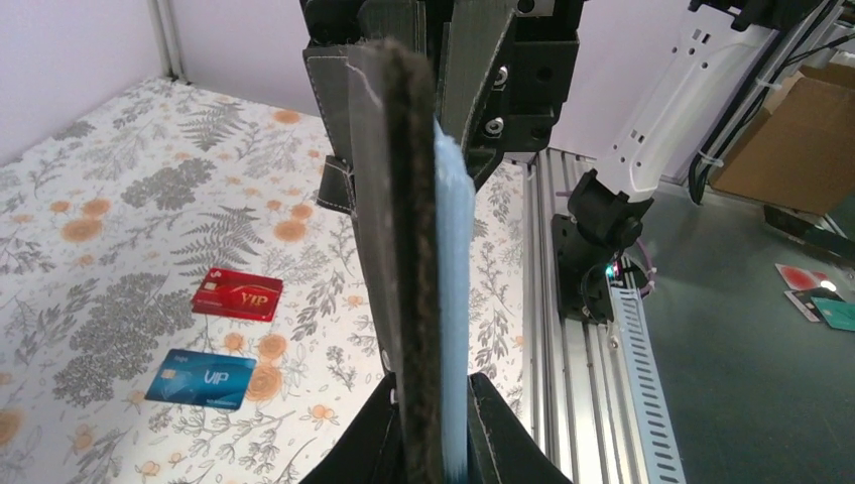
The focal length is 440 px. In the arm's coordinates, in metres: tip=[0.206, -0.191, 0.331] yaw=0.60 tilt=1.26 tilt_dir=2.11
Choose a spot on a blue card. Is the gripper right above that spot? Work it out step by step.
Blue card: at (203, 378)
Spot straight below the gripper: below the image
Error right in the image: about -0.172 m
Error up in the image: about 0.166 m
Image right, in the arm's axes = (cos(yaw), sin(yaw)) = (cos(0.60), sin(0.60)) = (0.825, 0.565)
Image up, in the arm's axes = (-sin(yaw), cos(yaw)) = (-0.565, 0.825)
Move = error right * image right + error up * image up = -0.172 * (0.825, 0.565) + 0.166 * (-0.565, 0.825) = (-0.236, 0.040) m
Target = tip + move = (0.206, -0.191) + (-0.236, 0.040) = (-0.030, -0.151) m
Length of the move = sqrt((-0.236)^2 + 0.040^2) = 0.239 m
Lined up (within 0.02 m)? 0.239 >= 0.02, so no
